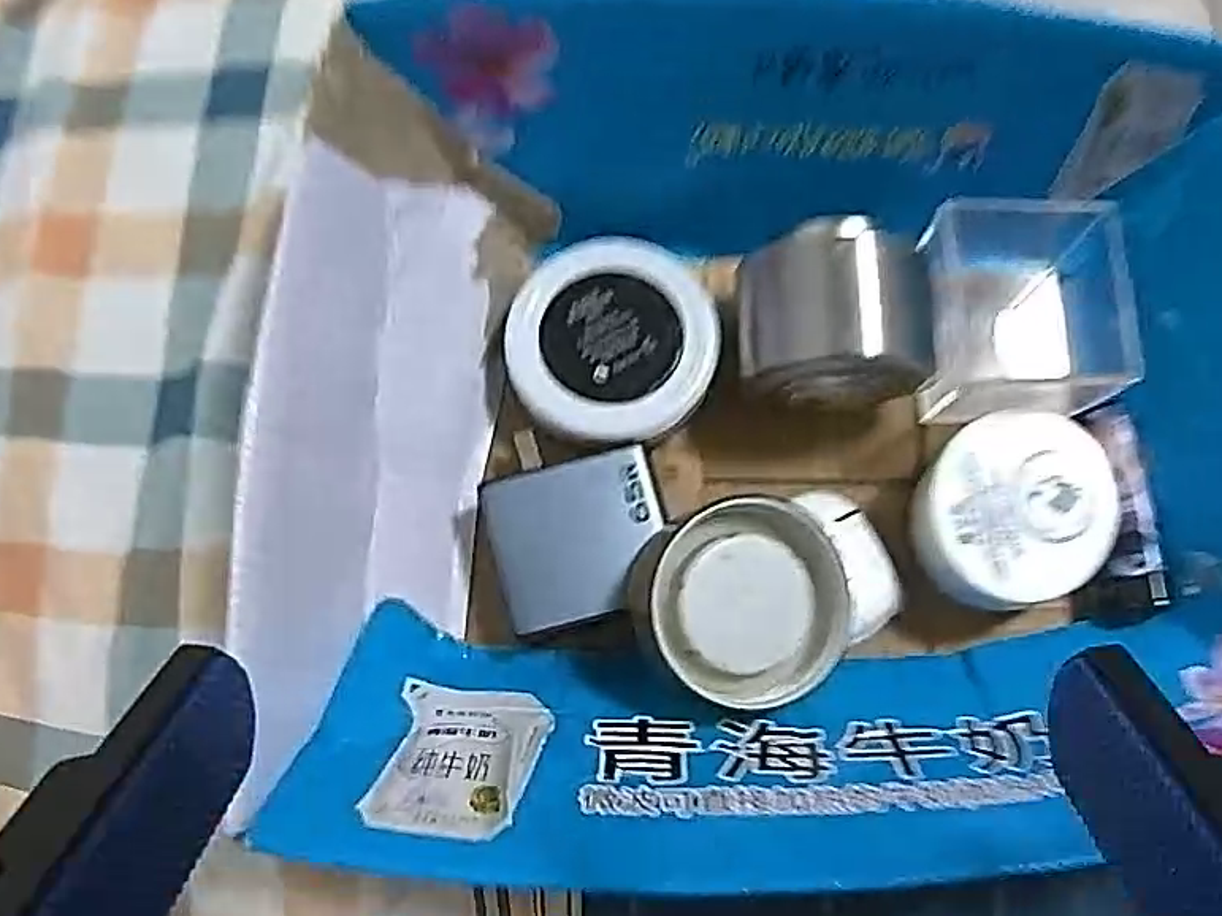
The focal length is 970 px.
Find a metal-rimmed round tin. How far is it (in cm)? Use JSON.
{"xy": [744, 599], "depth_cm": 25.6}
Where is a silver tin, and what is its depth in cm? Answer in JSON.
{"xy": [831, 306], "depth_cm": 27.9}
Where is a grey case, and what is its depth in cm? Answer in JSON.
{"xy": [577, 544], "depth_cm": 27.8}
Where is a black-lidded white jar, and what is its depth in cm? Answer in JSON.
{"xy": [612, 338], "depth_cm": 30.4}
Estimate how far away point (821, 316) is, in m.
0.279
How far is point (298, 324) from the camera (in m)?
0.242
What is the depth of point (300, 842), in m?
0.189
